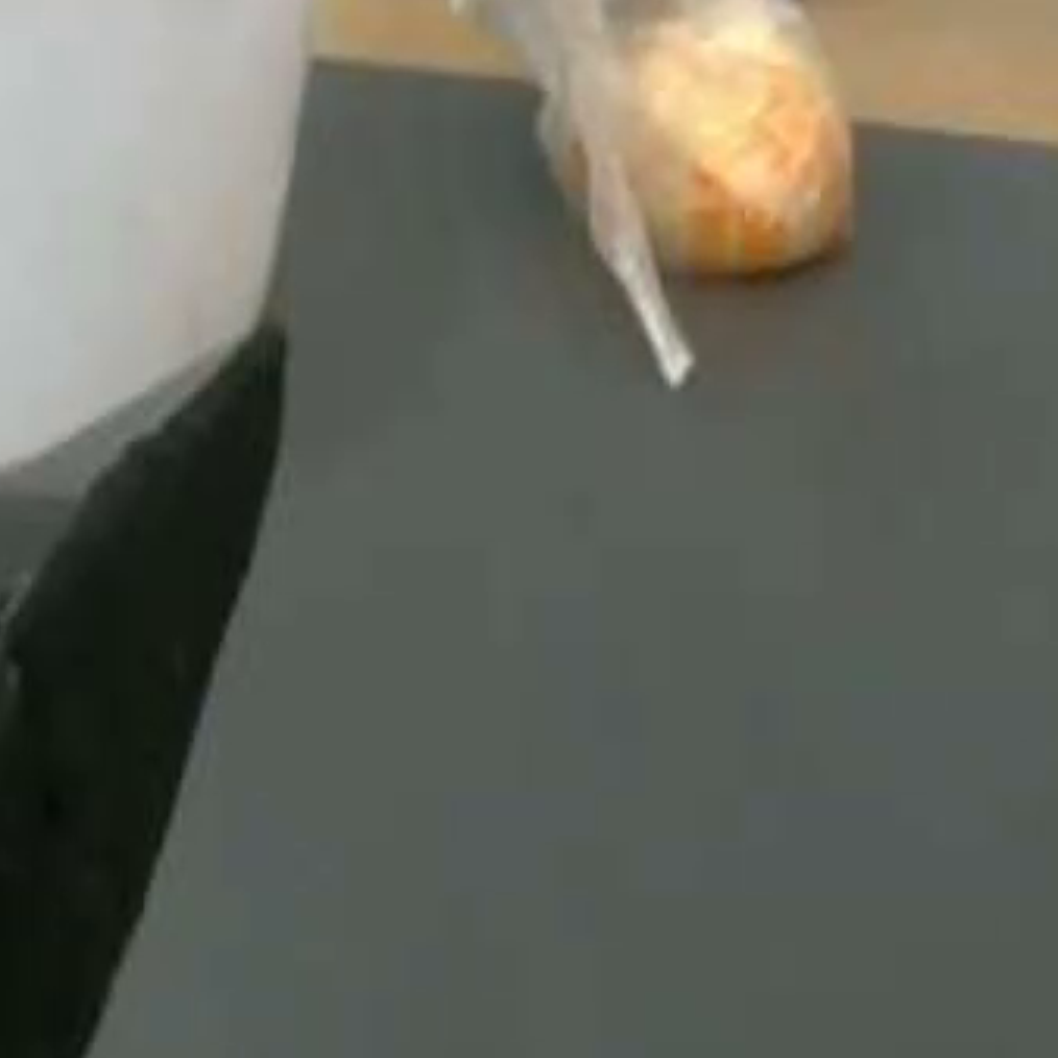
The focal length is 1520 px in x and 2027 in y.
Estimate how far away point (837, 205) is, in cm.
44.3
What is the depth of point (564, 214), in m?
0.444
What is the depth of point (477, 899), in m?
0.233
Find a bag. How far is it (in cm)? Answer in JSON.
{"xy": [687, 123], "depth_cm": 41.2}
